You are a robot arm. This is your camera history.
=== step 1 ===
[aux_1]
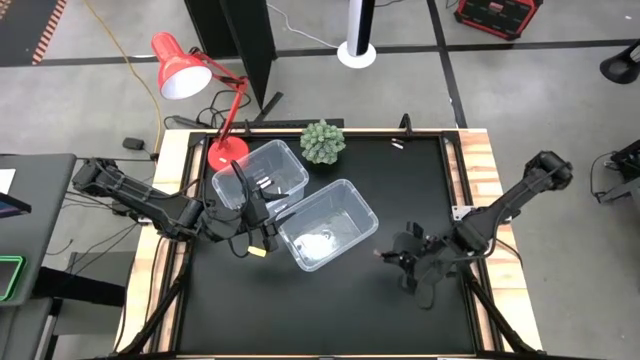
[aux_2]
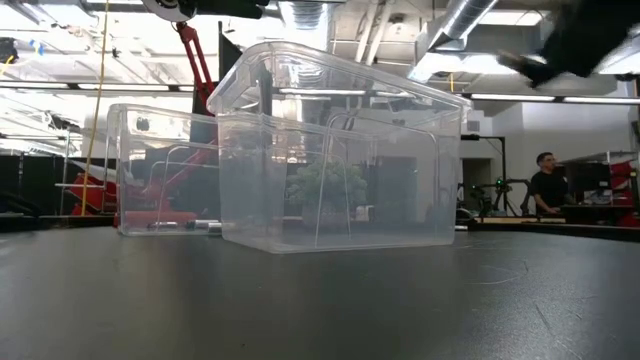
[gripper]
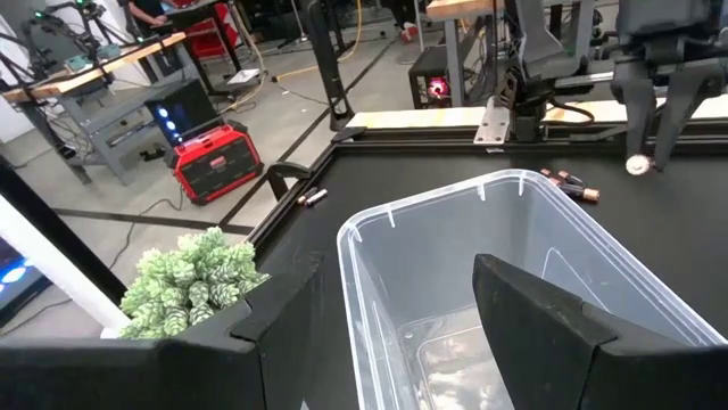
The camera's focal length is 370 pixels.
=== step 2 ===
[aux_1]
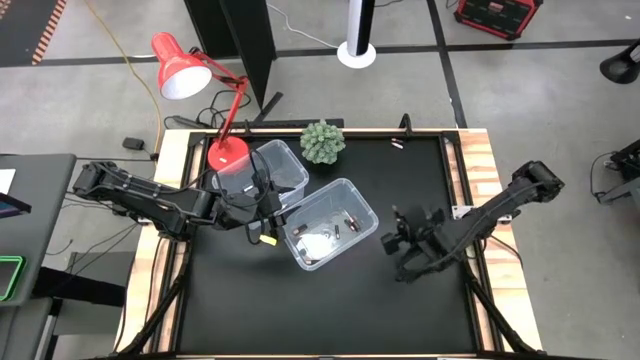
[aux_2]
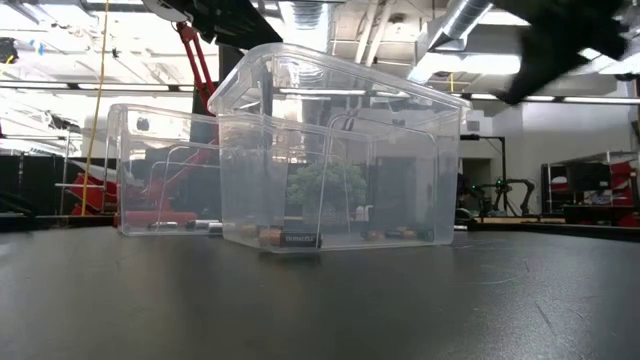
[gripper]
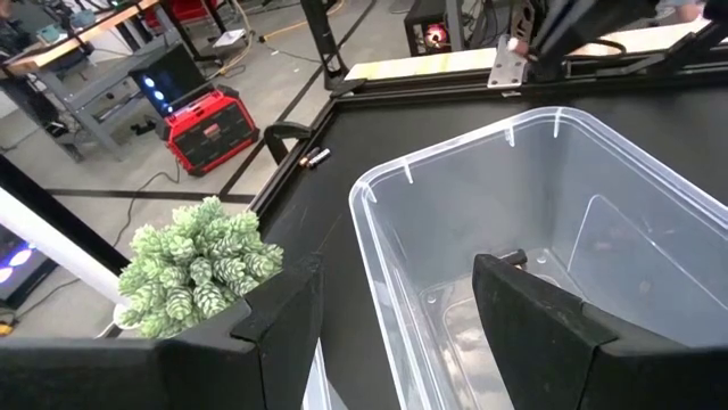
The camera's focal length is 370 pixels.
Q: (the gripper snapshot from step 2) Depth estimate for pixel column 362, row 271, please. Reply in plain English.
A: The depth is 43cm.
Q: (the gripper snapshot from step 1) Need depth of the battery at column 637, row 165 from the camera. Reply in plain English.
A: 32cm, roughly.
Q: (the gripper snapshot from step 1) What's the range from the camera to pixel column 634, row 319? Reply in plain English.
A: Close to 23cm.
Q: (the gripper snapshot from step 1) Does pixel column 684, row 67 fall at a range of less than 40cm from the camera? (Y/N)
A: Y.
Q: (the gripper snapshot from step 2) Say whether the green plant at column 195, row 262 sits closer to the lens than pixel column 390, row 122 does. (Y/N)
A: Y.
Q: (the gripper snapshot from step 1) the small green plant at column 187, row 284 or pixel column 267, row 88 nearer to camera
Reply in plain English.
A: The small green plant at column 187, row 284 is in front.
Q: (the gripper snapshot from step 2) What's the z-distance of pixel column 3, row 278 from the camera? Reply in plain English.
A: 192cm, roughly.
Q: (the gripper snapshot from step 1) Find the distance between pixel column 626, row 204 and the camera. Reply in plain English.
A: Its depth is about 49cm.
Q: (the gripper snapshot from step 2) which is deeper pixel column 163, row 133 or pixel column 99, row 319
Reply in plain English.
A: Pixel column 163, row 133 sits farther back.
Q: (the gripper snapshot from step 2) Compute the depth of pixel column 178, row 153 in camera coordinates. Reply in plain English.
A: About 227cm from the camera.
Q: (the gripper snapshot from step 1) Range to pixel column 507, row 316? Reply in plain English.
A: The depth is 9cm.
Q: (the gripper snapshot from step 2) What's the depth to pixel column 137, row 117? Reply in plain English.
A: 324cm or so.
